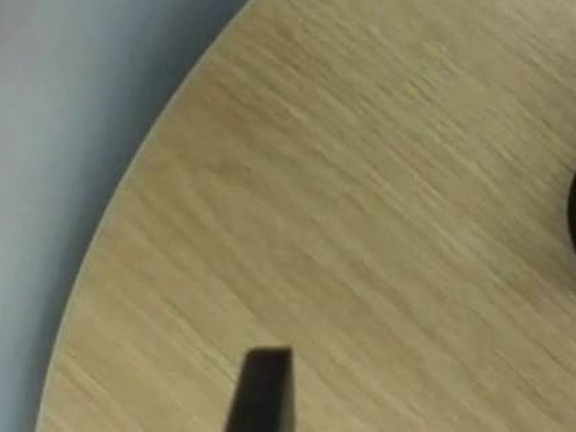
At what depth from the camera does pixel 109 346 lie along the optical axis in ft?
1.38

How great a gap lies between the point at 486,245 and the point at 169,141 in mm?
129

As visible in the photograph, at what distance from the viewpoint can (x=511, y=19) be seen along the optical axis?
1.091ft

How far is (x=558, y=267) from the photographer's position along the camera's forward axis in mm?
341

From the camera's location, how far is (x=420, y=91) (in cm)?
34.9

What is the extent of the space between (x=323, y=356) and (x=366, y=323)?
0.02m

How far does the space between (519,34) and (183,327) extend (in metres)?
0.17

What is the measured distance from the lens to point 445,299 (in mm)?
359

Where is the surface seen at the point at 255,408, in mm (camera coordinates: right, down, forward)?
(-4, 26, 133)

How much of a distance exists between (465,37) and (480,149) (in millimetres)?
38

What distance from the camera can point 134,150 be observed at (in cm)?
42.4

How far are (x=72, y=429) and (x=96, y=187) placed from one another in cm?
10.6

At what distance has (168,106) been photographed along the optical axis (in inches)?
15.31

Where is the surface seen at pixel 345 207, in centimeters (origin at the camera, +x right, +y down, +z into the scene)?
(2.2, -0.3, 36.8)

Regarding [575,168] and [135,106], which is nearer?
[575,168]

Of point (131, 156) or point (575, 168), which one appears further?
point (131, 156)

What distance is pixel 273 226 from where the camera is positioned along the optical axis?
1.249 feet

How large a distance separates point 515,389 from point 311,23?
0.15m

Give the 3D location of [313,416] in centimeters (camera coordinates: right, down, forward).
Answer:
(1.0, 7.9, 38.9)

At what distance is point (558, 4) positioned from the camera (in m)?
0.33
